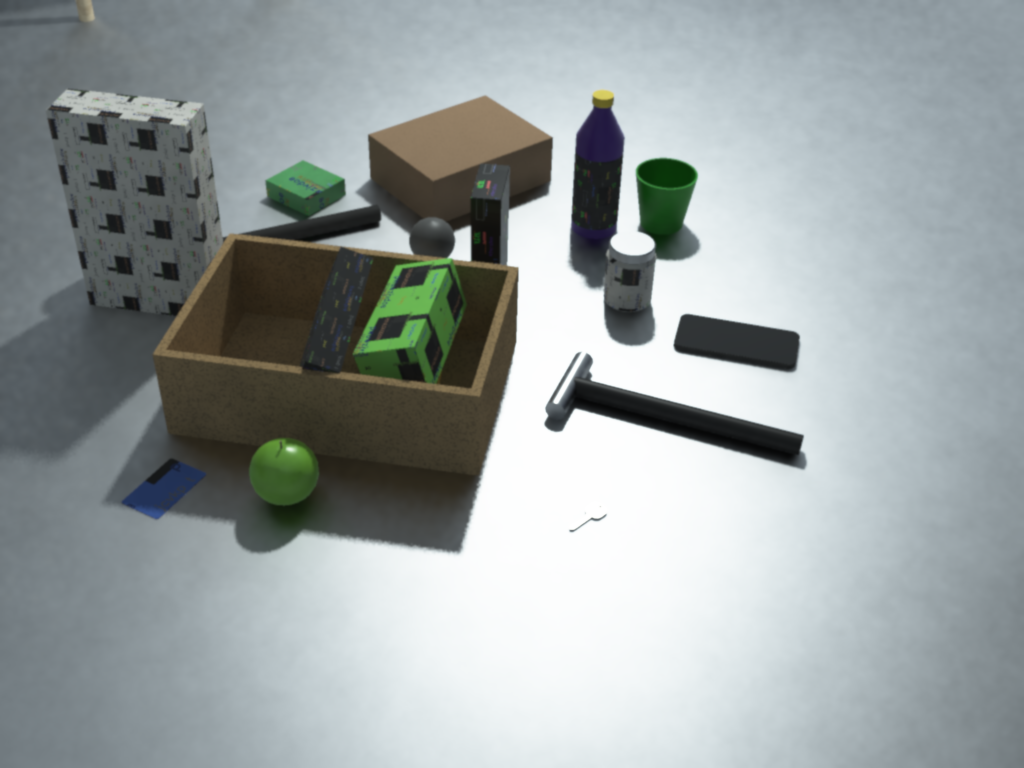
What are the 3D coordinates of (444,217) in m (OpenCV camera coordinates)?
(-0.100, -0.247, 1.922)

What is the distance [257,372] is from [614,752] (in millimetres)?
582

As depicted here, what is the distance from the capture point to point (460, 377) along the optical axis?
1641 mm

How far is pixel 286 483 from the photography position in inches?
55.80

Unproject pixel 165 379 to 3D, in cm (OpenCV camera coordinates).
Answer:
(-40.1, -0.5, 149.6)

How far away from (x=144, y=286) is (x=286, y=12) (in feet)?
3.239

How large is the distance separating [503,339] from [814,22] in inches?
51.06

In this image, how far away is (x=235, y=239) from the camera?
65.53 inches

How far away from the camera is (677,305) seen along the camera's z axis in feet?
5.831

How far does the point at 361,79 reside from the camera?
2.287 meters

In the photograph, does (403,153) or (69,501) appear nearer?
(69,501)

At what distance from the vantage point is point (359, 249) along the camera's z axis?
1.651 m

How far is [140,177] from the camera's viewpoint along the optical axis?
1.601 metres

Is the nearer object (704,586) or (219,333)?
(704,586)

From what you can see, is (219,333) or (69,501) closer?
(69,501)

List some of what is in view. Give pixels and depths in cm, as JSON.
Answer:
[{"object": "box", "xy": [305, 187], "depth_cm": 194.1}]

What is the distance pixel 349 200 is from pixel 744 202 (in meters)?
0.605

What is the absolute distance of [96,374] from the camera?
1.635 m
